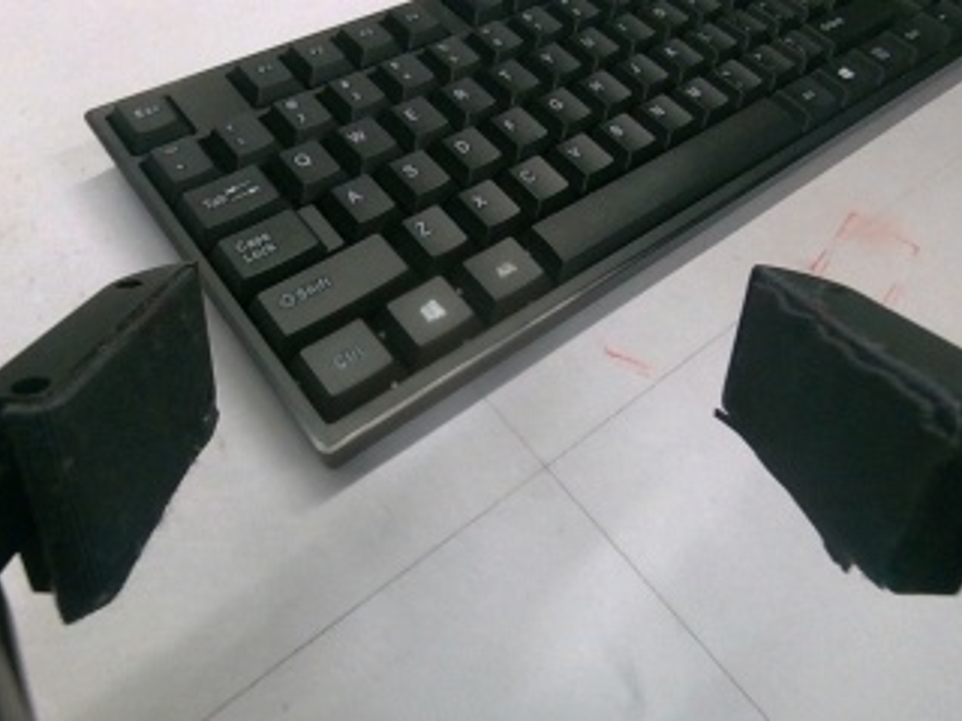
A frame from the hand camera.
<question>Hey, which is nearer the camera, the keyboard at pixel (410,178) or the Ctrl key at pixel (344,368)? Tell me briefly.</question>
<answer>The Ctrl key is nearer.</answer>
<question>Looking at the picture, what's the actual width of the Ctrl key at pixel (344,368)? Tell me briefly.</question>
<answer>My estimate is 0.8 inches.</answer>
